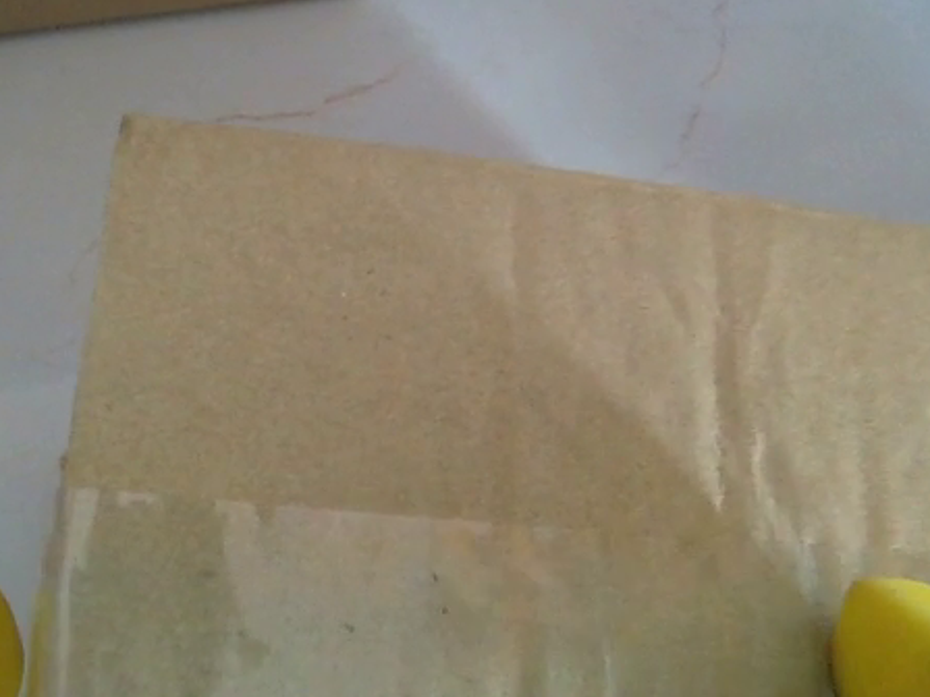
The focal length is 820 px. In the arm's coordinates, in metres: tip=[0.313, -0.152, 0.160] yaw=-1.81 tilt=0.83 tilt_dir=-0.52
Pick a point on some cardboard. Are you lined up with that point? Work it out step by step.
Cardboard: pixel (484, 480)
Where the gripper would land if lowered straight down: (423, 626)
Offset right in the image ≈ 0.006 m
Offset up in the image ≈ 0.016 m
Image right, in the arm's axes = (cos(yaw), sin(yaw)) = (cos(-1.81), sin(-1.81)) = (-0.237, -0.972)
Image up, in the arm's axes = (-sin(yaw), cos(yaw)) = (0.972, -0.237)
Move = offset right × image right + offset up × image up = 0.006 × (-0.237, -0.972) + 0.016 × (0.972, -0.237) = (0.014, -0.010) m
Target = tip + move = (0.313, -0.152) + (0.014, -0.010) = (0.327, -0.162) m
Distance to move = √(0.014² + (-0.010)²) = 0.017 m
Lined up (within 0.02 m)? 0.017 < 0.02, so yes
